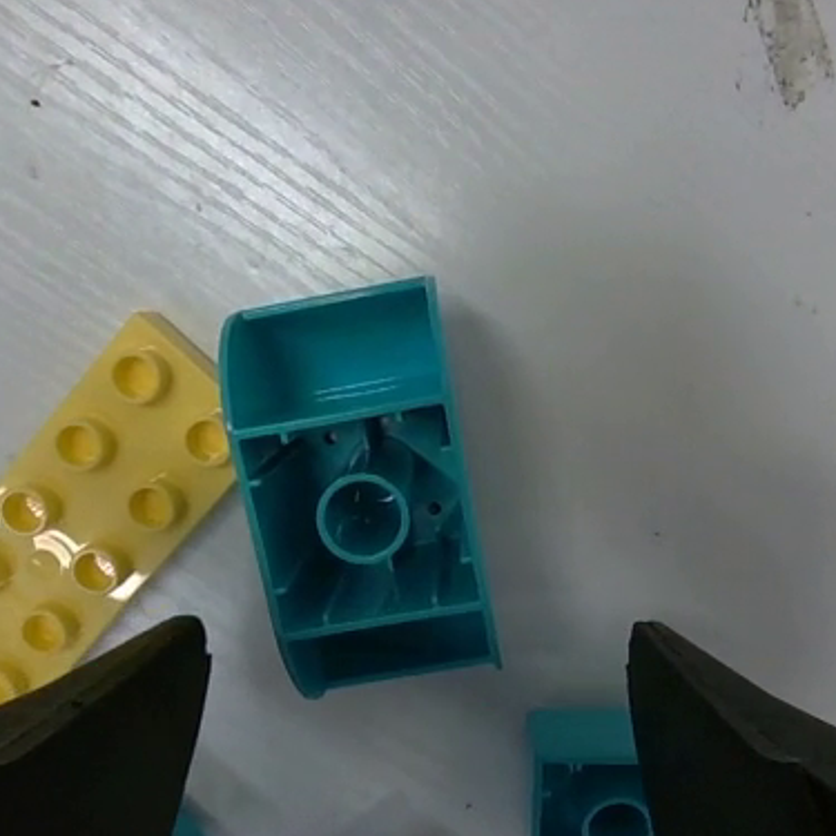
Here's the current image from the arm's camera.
Input: From the camera's angle, does the small teal brick @ <600, 812> head right if it's pushed at the upturned teal brick @ <362, 500>?
Output: No
Input: If the arm must stay on the far side of the upturned teal brick @ <362, 500> from the small teal brick @ <600, 812>, which side of the upturned teal brick @ <362, 500> should it be on, right or left?
Output: Left
Input: Taking the top-left corner as the origin, which would have the minimum y pixel coordinate, the upturned teal brick @ <362, 500> or the small teal brick @ <600, 812>?
Output: The upturned teal brick
